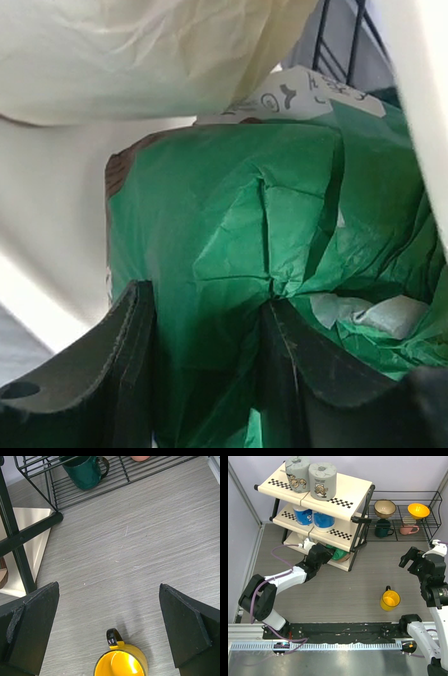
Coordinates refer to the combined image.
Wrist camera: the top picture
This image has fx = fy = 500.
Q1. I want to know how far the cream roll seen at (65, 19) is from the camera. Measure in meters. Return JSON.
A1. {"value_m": 0.117}

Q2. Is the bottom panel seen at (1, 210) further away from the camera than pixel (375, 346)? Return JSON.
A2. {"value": true}

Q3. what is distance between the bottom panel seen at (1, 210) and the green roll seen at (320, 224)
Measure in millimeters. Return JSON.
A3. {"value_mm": 147}

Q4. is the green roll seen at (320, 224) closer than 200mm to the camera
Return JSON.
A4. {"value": true}

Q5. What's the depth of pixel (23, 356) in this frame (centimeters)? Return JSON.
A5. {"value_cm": 24.1}

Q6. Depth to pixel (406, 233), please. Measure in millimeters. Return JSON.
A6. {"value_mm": 126}

